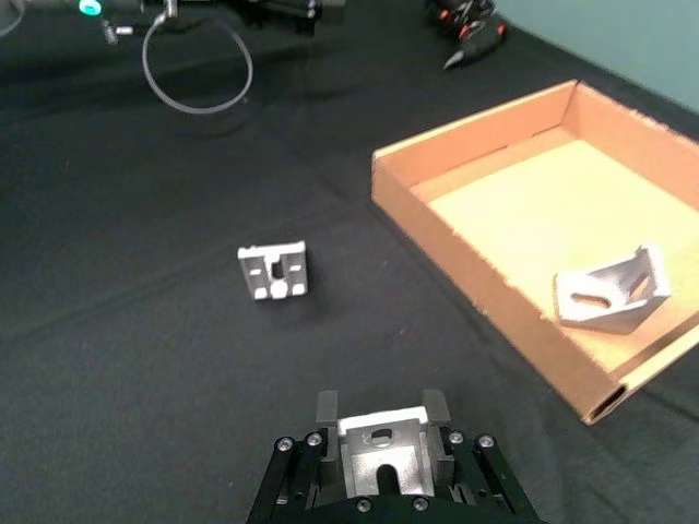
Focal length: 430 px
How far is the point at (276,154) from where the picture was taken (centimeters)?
Somewhere near 35.7 cm.
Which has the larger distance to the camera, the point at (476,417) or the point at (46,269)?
The point at (46,269).
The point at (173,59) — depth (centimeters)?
46.5 cm.
